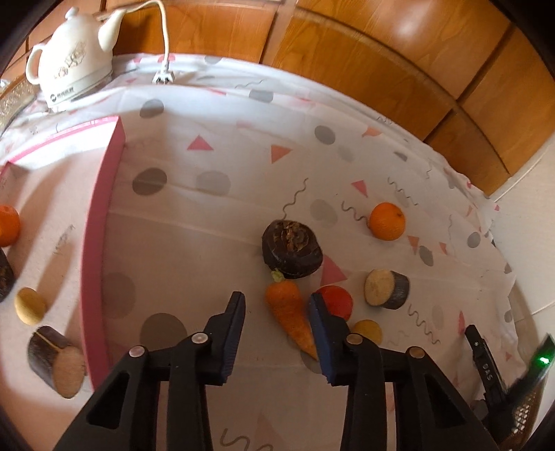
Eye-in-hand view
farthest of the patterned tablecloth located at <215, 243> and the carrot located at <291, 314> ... patterned tablecloth
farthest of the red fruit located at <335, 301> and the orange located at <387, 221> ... orange
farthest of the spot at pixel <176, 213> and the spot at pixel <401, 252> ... spot at pixel <401, 252>
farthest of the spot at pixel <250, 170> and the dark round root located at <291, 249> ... spot at pixel <250, 170>
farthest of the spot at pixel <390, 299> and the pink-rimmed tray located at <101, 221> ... spot at pixel <390, 299>
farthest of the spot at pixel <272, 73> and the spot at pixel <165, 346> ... spot at pixel <272, 73>
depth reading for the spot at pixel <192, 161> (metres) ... 0.17
